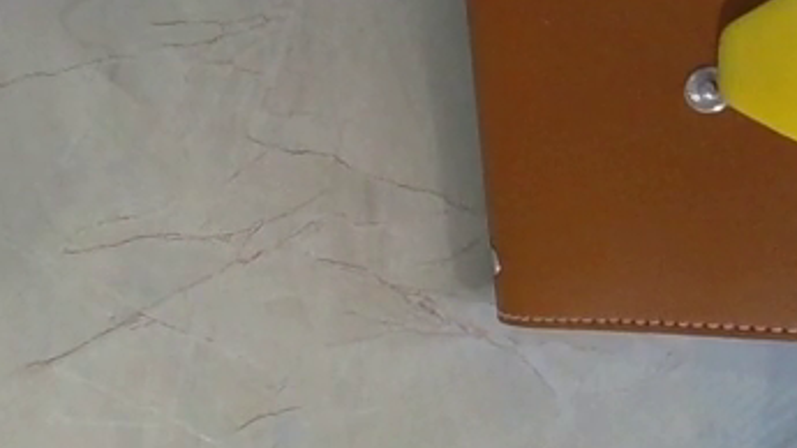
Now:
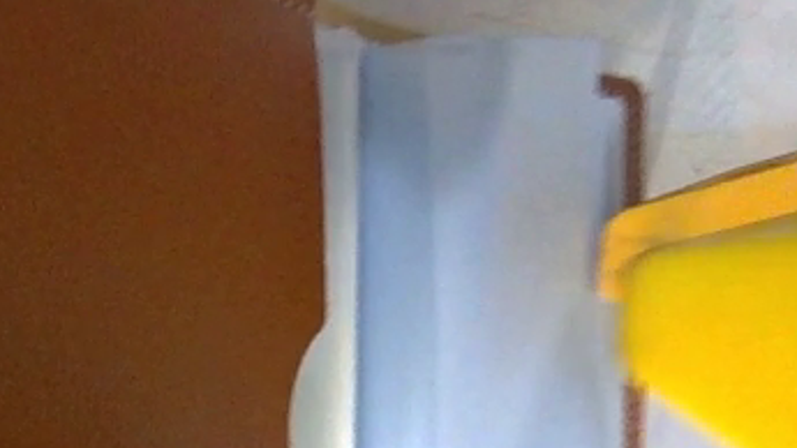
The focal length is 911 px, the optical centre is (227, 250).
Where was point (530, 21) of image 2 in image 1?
out of view
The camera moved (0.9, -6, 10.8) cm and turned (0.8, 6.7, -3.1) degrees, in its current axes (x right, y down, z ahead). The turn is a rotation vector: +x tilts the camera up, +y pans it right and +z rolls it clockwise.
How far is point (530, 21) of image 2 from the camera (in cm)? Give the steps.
Same point in image 1: out of view, so can't triangulate
Estimated depth ≈ 17.4 cm
